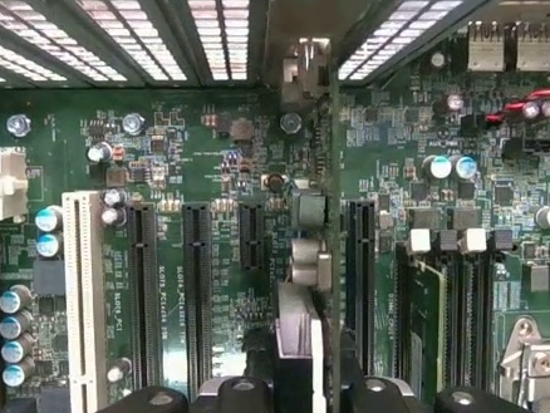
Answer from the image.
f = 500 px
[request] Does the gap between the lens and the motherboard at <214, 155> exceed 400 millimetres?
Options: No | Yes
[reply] No
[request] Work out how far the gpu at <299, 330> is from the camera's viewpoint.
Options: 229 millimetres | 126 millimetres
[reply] 126 millimetres
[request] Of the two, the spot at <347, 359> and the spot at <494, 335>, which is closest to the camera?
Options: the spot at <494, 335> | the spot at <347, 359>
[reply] the spot at <347, 359>
